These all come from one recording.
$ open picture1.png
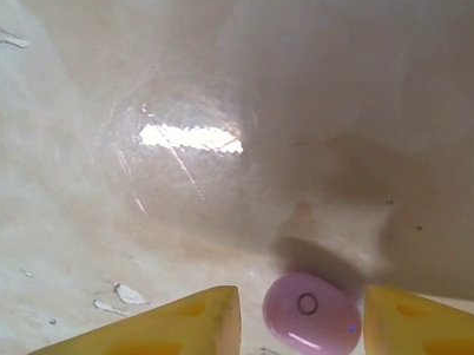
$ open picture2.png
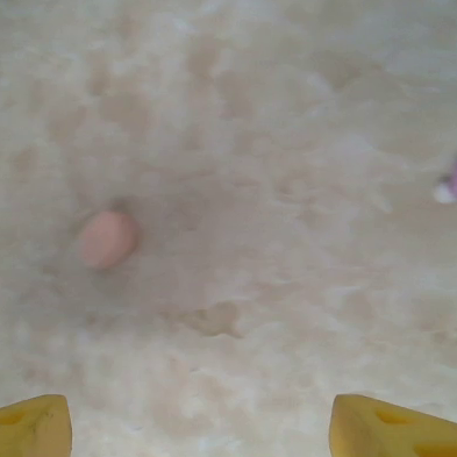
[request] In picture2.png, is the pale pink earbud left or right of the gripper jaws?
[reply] left
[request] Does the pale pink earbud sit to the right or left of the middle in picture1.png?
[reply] right
